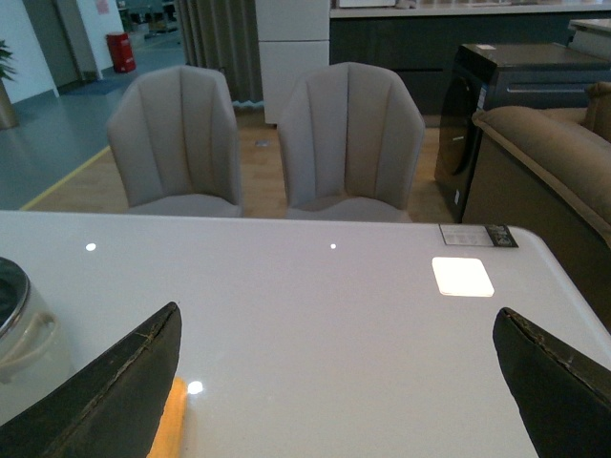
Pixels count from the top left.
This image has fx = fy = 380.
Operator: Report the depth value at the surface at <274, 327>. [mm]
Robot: 571 mm
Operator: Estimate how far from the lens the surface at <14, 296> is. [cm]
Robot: 42.4 cm
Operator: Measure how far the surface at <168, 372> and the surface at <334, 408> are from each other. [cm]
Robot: 41.5 cm
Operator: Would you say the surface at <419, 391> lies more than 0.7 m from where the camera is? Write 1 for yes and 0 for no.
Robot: 0
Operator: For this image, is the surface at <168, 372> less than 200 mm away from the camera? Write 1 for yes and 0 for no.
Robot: 1
